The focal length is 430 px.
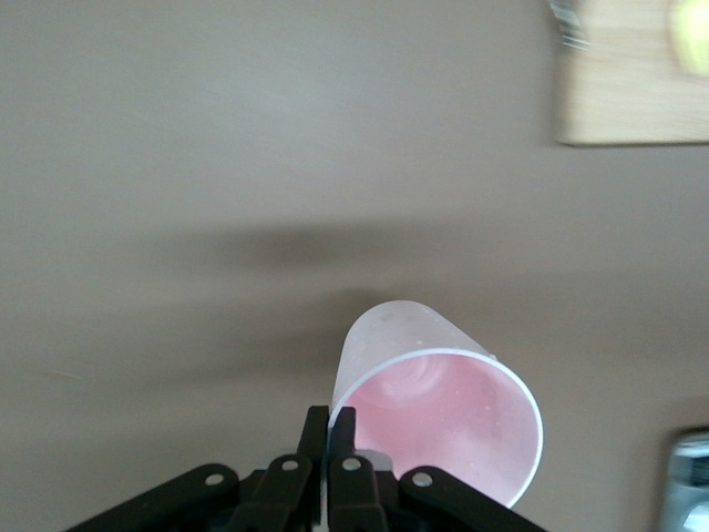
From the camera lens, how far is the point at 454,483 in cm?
10.8

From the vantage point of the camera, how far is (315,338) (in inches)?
12.35

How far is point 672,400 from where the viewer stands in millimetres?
370

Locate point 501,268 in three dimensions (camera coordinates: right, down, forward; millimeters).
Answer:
(107, -2, 320)

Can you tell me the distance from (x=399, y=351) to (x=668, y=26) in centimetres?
30.6

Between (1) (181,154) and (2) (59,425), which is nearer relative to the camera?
(1) (181,154)

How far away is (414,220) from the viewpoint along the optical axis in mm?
303

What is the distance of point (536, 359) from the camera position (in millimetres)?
342

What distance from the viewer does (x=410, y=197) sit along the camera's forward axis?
0.298 metres

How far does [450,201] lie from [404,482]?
0.742 ft

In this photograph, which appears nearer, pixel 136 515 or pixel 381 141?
pixel 136 515

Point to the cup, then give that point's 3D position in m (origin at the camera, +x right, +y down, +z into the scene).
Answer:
[443, 411], at (0.042, 0.069, 0.210)

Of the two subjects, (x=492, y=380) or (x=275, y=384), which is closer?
(x=492, y=380)

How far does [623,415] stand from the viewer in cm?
36.7

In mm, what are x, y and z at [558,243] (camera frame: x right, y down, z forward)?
(151, -21, 321)

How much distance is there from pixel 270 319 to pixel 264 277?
3.1cm

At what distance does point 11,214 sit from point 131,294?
3.35 inches

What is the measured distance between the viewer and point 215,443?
1.060 ft
